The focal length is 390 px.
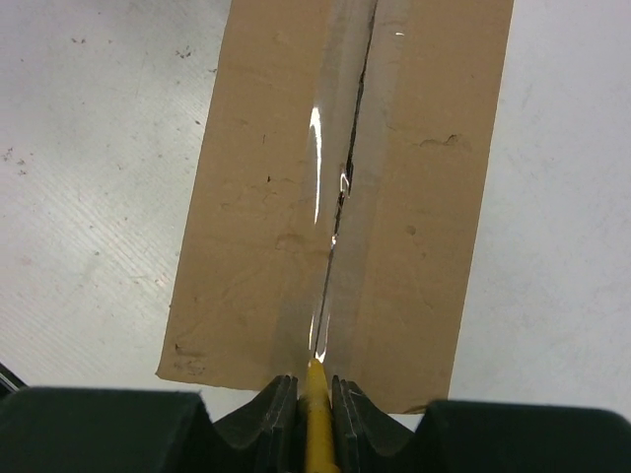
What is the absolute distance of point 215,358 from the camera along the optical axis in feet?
0.642

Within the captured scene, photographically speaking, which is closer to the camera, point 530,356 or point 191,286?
point 191,286

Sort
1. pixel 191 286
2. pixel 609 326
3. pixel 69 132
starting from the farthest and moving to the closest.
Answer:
pixel 609 326
pixel 69 132
pixel 191 286

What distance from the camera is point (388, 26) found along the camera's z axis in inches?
7.91

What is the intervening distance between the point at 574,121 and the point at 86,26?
390 millimetres

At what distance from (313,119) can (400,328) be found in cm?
11.9

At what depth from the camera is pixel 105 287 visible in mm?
289

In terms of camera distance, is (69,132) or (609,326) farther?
(609,326)

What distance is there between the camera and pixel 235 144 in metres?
0.192

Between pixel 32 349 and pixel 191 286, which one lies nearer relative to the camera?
pixel 191 286

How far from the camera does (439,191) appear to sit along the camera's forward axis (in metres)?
0.205

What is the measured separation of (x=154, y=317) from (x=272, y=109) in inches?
7.47

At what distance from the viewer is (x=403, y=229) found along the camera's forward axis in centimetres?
20.4

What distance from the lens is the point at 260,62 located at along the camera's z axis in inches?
7.59

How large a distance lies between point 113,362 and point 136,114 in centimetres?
18.7

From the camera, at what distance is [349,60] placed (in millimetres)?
200

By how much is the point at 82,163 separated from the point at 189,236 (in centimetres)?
15.1

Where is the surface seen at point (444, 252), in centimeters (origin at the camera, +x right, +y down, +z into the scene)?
(7.0, 0.9, 20.7)

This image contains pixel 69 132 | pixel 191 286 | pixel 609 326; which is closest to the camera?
pixel 191 286

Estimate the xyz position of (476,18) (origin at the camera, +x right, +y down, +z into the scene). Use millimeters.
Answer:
(86, -115, 203)

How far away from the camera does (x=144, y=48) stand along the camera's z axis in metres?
0.283

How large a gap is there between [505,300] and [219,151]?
0.263 meters

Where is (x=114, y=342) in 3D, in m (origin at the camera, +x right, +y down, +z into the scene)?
(-0.151, 0.082, 0.293)
